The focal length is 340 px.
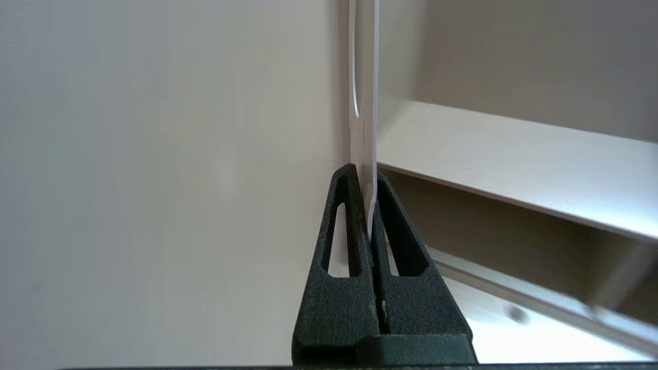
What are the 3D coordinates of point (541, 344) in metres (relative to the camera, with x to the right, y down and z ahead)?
(0.646, 0.475, 1.018)

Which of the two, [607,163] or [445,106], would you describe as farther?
[445,106]

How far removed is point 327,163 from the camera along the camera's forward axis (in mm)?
868

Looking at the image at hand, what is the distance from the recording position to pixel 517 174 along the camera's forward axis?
1.009 metres

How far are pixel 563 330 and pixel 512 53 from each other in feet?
2.989

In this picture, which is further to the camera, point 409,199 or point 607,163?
point 409,199

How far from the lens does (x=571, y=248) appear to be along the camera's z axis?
3.939 ft

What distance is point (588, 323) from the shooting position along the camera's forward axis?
3.325 feet

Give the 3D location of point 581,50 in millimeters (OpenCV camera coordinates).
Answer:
(783, -427, 1041)

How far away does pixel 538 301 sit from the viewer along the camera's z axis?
1.068 m

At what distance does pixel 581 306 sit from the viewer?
3.375 ft

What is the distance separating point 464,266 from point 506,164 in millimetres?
377

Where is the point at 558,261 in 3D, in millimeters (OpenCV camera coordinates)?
(797, 256, 1163)

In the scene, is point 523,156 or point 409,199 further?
point 409,199

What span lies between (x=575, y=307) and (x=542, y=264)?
0.547 ft

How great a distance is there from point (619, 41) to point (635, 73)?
4.49 inches

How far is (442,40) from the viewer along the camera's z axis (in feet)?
3.977

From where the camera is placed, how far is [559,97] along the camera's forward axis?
1.139 m

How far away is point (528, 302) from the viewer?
3.568 ft

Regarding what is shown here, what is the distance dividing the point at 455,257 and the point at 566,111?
2.064 ft

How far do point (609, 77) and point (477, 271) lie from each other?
73.7 cm
